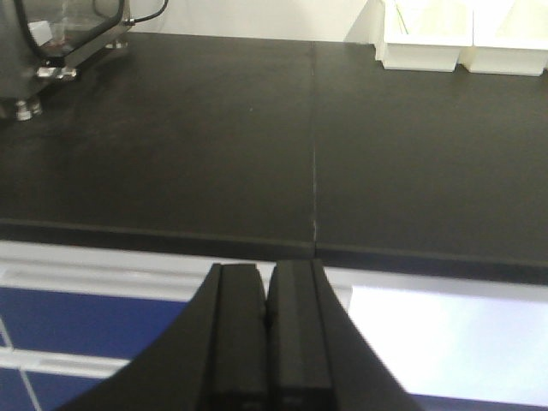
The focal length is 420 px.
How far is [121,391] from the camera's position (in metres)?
0.064

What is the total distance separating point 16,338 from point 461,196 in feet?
1.798

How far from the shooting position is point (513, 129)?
23.52 inches

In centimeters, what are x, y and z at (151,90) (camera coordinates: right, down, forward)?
(-18.5, -16.0, 69.1)

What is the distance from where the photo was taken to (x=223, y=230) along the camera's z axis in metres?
0.389

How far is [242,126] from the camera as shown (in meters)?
0.581

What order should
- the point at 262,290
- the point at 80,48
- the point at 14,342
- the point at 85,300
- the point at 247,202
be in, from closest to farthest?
the point at 262,290
the point at 247,202
the point at 85,300
the point at 14,342
the point at 80,48

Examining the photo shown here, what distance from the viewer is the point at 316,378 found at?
7.2 centimetres

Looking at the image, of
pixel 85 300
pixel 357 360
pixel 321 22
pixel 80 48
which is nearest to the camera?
pixel 357 360

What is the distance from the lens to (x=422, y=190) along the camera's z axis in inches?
17.94

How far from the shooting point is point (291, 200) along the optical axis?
1.415 ft

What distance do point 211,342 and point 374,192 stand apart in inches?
15.37

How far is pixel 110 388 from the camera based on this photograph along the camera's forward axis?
6.5 cm

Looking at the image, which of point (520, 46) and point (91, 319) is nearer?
point (91, 319)

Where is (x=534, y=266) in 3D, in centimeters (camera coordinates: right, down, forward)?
(23.0, 6.7, 36.1)

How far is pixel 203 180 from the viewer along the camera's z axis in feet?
1.511

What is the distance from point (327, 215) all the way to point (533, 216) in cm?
20.6

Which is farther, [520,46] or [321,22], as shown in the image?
[321,22]

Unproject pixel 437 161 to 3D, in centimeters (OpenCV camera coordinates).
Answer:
(20.8, -3.2, 51.1)

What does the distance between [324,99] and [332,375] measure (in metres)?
0.629

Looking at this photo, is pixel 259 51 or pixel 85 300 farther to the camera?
pixel 259 51

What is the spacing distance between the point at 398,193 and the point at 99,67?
603mm

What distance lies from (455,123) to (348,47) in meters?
0.409
